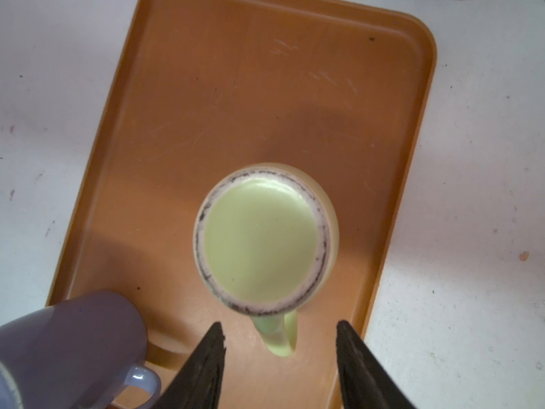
Prompt: If you cropped rows off the bottom of the photo one at a time, which of the handle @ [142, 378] or the pale green ceramic mug would disappear first?
Response: The handle

Prompt: Would panning the wrist camera slightly left bring the handle nearer the image centre?
Response: Yes

Prompt: Copying the photo's arrangement of the handle and the pale green ceramic mug onto a shelf, which side would the handle occupy, left or right?
Response: Left

Prompt: If a second camera were placed far out along the first camera's view direction, facing back at it, which object would it see as more distant, the pale green ceramic mug or the handle?
Response: The pale green ceramic mug

